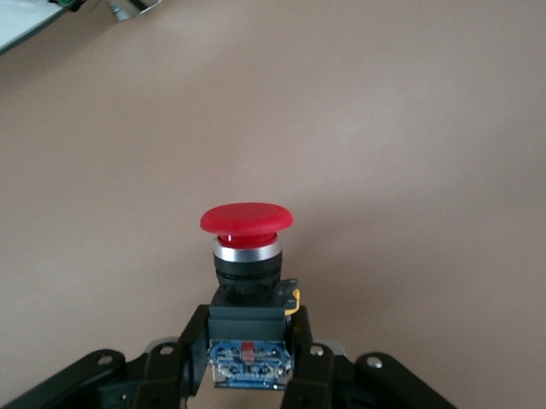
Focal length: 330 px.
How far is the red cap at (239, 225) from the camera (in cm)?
13.6
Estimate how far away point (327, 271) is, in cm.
34.4
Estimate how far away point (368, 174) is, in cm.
33.1
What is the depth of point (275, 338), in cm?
13.8
